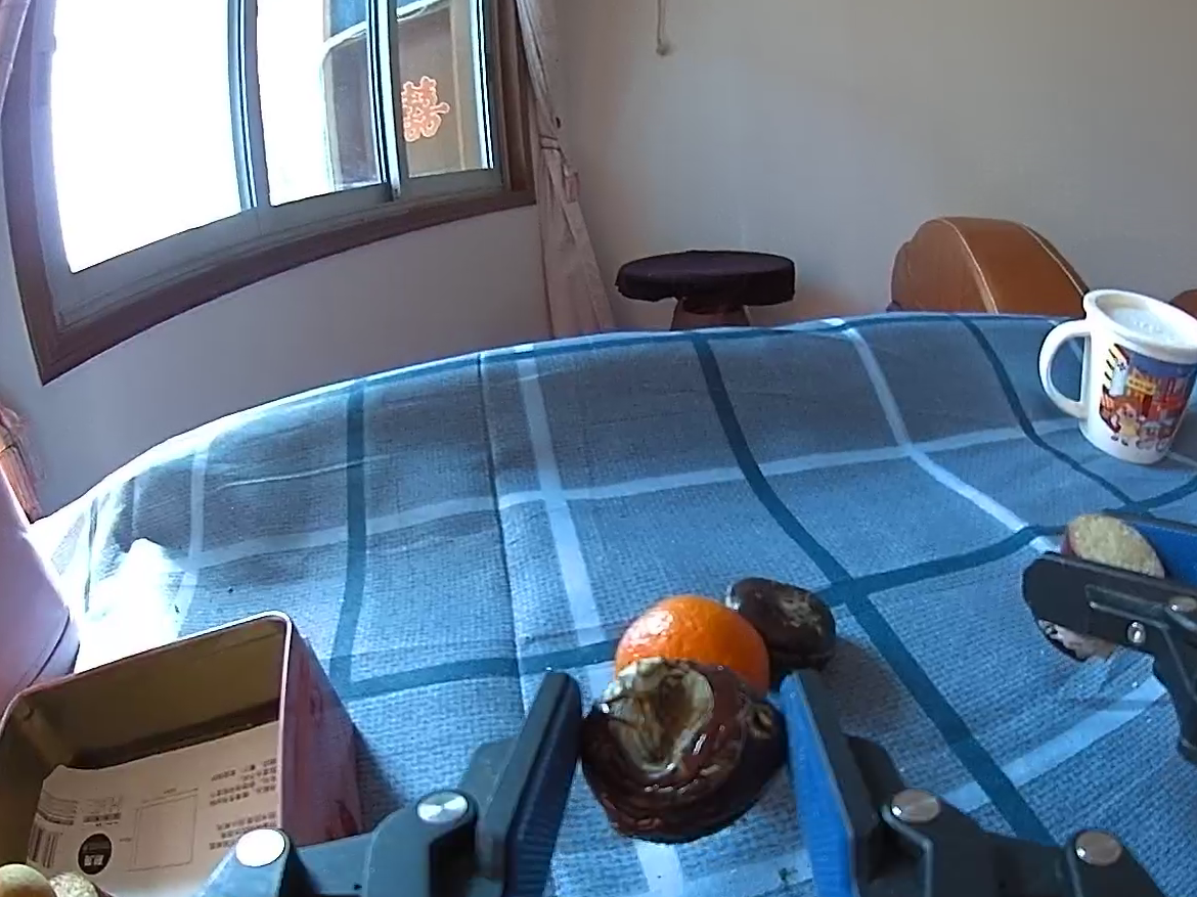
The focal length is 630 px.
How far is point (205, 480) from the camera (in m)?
0.282
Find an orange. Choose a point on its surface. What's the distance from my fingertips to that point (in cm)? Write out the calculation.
Where the fingertips would meet: at (678, 693), depth ≈ 13.1 cm
Orange: at (683, 626), depth ≈ 17.6 cm
Ahead = object depth − fingertip depth = 17.6 − 13.1 = 4.5 cm
Right of the fingertips ≈ 0.1 cm
Down from the fingertips ≈ -0.8 cm
Distance = √(ahead² + right² + down²) = √(4.5² + 0.1² + (-0.8)²) = 4.6 cm
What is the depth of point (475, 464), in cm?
31.3
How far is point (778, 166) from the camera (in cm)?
205.3
